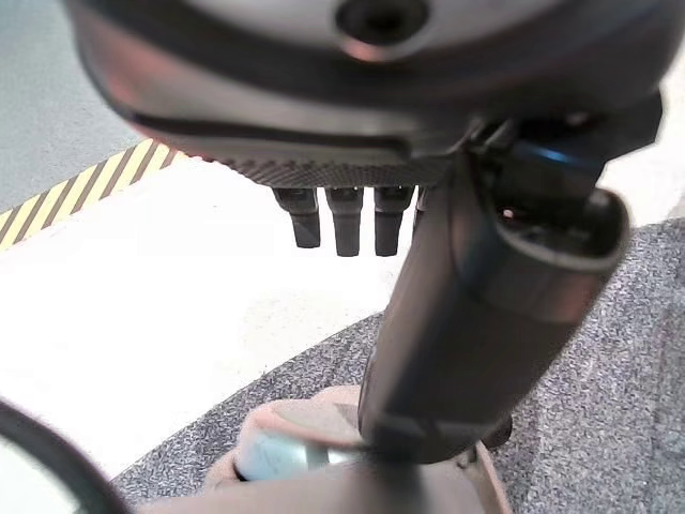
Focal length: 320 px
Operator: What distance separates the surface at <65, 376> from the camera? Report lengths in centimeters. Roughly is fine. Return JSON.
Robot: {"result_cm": 51}
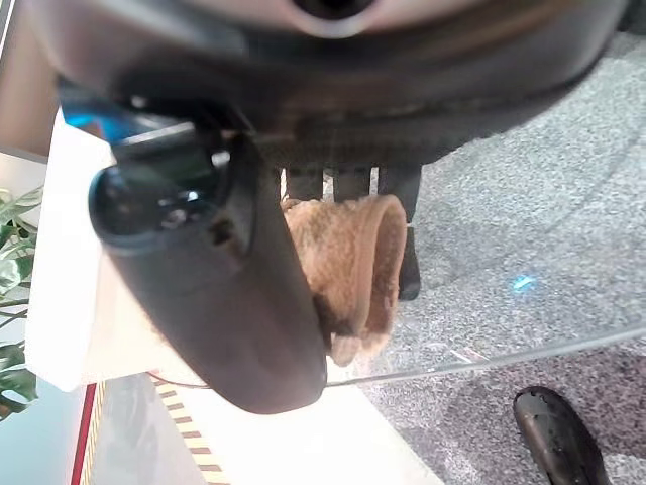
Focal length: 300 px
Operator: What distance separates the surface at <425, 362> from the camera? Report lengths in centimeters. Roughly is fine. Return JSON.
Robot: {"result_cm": 51}
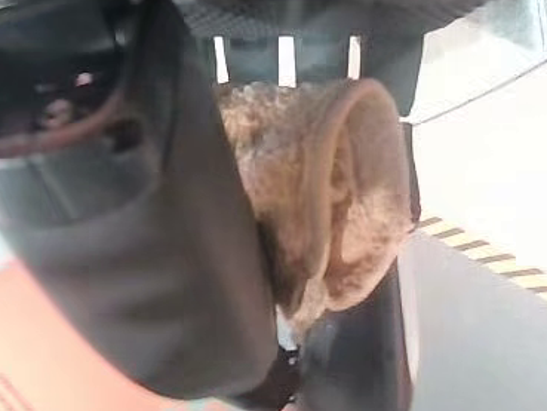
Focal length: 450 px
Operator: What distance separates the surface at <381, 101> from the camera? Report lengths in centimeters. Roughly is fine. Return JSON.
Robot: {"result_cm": 10}
